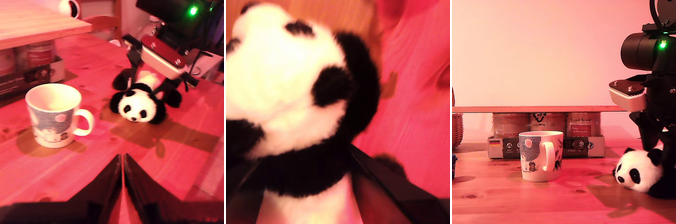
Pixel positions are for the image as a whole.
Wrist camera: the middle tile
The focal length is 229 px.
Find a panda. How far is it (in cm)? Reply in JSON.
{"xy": [277, 82], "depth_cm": 9.3}
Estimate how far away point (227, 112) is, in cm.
9.4
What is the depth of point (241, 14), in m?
0.126
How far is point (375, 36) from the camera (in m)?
0.158
